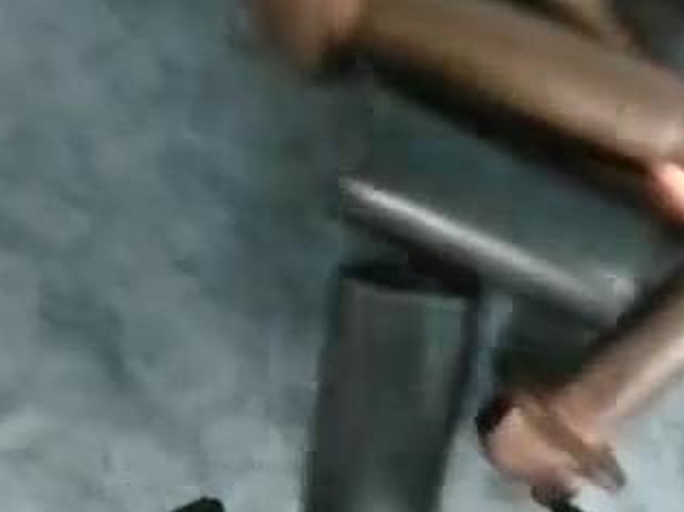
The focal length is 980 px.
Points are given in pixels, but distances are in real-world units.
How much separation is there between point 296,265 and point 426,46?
33 millimetres

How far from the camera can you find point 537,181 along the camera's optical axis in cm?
11.2

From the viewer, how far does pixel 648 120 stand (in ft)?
0.345

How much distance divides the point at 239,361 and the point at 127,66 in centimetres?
4.0

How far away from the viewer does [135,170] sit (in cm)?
12.5

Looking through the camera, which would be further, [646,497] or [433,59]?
[646,497]

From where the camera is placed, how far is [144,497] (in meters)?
0.131

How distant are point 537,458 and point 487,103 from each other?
1.72 inches

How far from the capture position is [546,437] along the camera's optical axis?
0.120 metres

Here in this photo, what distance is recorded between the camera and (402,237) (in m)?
0.116

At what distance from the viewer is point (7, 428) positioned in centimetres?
13.0

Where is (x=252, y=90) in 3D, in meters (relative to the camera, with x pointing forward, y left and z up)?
(0.124, 0.011, 0.021)

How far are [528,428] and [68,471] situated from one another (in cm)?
6.2

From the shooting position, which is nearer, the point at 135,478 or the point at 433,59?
the point at 433,59

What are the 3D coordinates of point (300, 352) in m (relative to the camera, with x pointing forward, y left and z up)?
(0.128, 0.005, -0.013)

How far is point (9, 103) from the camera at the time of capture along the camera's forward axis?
124 mm

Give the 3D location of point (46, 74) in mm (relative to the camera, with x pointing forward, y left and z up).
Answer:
(123, 37, 22)

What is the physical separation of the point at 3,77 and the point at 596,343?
8.1 cm

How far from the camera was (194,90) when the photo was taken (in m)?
0.124

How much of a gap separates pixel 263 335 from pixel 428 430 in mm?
25
